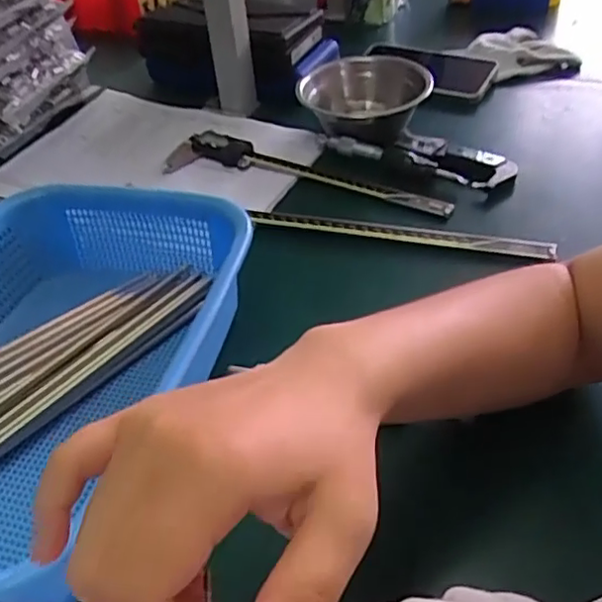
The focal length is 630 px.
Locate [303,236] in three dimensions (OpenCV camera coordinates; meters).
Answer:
(0.002, -0.052, 0.506)

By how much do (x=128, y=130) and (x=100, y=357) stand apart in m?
0.356

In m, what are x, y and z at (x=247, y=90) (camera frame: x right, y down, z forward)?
(-0.057, -0.222, 0.665)

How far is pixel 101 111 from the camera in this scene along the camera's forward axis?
26.74 inches

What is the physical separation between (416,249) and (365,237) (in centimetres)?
4.1

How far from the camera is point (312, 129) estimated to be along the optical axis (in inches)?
24.81

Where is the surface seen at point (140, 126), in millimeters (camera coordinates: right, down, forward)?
(-177, -192, 691)

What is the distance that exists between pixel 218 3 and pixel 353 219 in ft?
0.762

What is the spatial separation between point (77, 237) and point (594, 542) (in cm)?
41.2

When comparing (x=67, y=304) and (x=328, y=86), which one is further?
(x=328, y=86)

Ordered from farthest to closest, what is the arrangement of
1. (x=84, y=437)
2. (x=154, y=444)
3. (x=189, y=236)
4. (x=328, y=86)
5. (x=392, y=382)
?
(x=328, y=86) → (x=189, y=236) → (x=392, y=382) → (x=84, y=437) → (x=154, y=444)

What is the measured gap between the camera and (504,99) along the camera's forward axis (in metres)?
0.650

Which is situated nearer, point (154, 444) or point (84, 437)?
point (154, 444)

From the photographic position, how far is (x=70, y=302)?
0.502 m

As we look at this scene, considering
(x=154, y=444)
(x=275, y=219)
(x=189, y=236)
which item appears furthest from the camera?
(x=275, y=219)

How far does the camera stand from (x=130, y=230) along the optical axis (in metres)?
0.470

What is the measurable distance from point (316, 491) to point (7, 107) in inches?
23.16

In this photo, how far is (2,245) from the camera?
1.506ft

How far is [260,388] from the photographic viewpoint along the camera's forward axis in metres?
0.216

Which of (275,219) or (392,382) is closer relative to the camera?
(392,382)

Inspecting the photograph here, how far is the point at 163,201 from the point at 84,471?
0.868ft

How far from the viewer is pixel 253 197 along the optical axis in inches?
23.58

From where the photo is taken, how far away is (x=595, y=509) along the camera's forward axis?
0.383 metres
